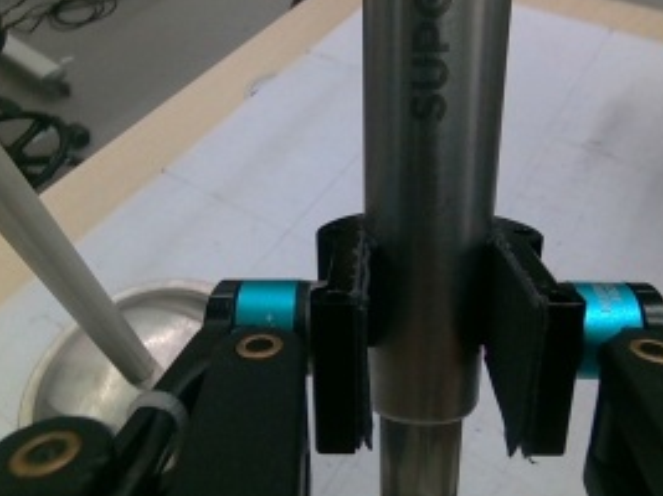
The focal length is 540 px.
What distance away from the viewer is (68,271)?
0.241m

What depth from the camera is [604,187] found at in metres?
0.408

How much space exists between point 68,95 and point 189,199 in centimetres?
150.2

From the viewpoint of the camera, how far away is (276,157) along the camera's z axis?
45.7 centimetres

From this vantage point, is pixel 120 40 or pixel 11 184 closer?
pixel 11 184

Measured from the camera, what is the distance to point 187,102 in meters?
0.540

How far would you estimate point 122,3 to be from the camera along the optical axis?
6.722 feet

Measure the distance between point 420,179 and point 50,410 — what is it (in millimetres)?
319

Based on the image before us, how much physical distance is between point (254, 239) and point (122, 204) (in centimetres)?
11.5

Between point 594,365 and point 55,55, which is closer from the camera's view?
point 594,365

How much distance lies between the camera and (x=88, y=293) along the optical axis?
257 mm

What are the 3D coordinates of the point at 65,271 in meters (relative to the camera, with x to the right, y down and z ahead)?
(-0.113, 0.010, 0.240)

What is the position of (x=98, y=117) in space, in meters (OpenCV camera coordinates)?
(-0.678, -0.382, 1.616)

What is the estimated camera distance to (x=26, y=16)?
203.4cm

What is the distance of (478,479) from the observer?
286mm

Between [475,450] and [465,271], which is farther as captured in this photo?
[475,450]

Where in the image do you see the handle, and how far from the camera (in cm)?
(435, 125), 7.7 cm

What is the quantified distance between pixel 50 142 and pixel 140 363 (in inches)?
52.77
